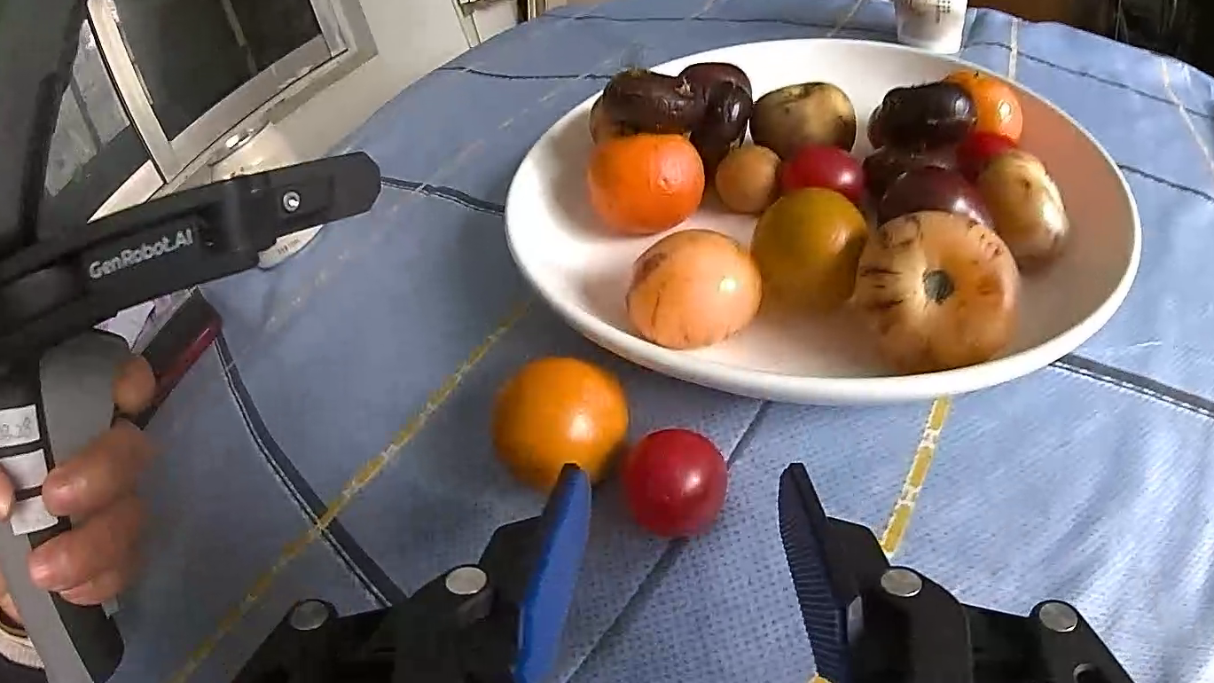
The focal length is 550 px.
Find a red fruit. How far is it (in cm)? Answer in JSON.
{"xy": [672, 482], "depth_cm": 12.9}
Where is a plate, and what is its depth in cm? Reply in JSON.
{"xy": [1100, 286], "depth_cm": 13.3}
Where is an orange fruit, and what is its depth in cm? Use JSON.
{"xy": [560, 420], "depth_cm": 14.0}
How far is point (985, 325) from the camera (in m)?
0.127
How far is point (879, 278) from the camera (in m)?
0.139
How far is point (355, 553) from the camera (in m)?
0.148
